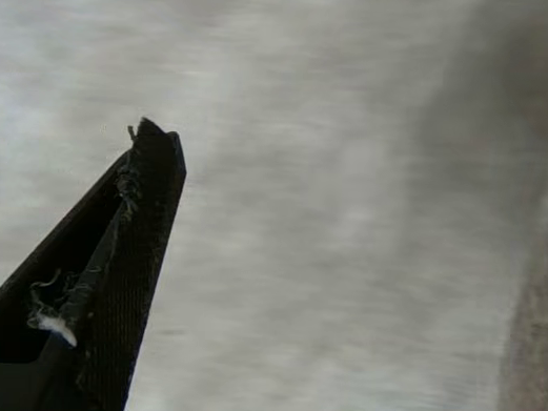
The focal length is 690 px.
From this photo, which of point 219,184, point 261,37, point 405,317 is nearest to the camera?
point 261,37

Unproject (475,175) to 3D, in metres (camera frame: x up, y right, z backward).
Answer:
(0.015, 0.100, -0.327)

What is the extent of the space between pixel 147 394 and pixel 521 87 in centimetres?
25.4

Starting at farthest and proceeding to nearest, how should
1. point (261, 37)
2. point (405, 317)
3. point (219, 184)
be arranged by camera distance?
1. point (405, 317)
2. point (219, 184)
3. point (261, 37)

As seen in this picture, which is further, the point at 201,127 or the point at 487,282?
the point at 487,282

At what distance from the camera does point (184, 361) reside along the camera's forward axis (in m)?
0.377

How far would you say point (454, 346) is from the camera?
0.370 m

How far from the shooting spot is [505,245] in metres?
0.342

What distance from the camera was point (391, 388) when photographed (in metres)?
0.382

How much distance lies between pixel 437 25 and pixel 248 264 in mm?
149

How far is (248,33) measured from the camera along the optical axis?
0.997 ft

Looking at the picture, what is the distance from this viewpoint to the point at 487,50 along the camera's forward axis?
30.2 cm

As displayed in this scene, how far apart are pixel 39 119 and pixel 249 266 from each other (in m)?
0.119

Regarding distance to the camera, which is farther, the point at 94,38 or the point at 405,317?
the point at 405,317

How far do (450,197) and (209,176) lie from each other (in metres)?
0.118

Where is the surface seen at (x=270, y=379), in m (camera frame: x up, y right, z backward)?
(-0.095, 0.000, -0.381)

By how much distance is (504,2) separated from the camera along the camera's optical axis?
11.53 inches

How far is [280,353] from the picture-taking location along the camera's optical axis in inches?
14.72

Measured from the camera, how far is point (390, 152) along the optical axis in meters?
0.324

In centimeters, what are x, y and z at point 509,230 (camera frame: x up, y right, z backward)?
(-1.3, 12.1, -33.9)

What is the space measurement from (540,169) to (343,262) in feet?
0.359

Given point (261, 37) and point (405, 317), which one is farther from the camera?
point (405, 317)

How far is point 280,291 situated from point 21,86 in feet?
0.506
